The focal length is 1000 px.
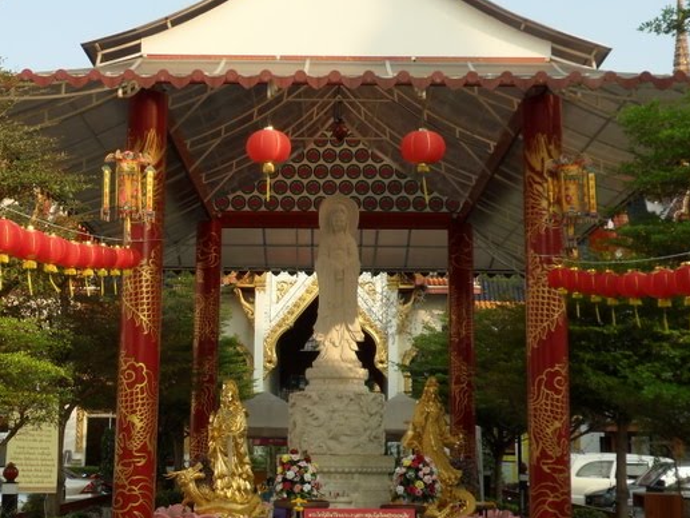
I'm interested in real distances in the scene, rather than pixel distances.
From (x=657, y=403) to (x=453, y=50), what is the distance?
611 cm

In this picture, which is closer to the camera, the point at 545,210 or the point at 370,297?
the point at 545,210

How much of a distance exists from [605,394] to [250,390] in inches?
929

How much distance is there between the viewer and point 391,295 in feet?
139

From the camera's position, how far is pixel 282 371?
157 feet

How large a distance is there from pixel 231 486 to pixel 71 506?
5.48 m

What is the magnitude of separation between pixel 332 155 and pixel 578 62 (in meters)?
6.74

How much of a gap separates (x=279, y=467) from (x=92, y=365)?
433 cm

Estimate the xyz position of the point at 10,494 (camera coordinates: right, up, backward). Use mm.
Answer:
(-5051, -3551, -15059)

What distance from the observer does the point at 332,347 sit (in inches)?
697

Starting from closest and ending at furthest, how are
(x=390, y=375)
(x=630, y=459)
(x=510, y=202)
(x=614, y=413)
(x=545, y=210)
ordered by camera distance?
(x=545, y=210), (x=614, y=413), (x=510, y=202), (x=630, y=459), (x=390, y=375)

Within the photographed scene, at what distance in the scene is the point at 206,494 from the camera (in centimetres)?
1498

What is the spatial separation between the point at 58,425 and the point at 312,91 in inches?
284

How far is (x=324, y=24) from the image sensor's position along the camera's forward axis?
15016mm

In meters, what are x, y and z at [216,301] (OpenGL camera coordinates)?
(-2.82, -0.92, -22.03)

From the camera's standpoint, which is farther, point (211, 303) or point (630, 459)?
point (630, 459)

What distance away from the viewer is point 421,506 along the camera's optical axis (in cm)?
1523

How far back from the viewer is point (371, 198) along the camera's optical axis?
70.9 ft

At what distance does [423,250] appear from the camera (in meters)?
24.4

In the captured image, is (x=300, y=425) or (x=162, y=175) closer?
(x=162, y=175)

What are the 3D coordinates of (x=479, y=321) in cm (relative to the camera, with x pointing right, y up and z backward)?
(313, -144, -2341)

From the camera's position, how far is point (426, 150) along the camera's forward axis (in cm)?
1259

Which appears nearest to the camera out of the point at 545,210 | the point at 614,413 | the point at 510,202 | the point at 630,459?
the point at 545,210
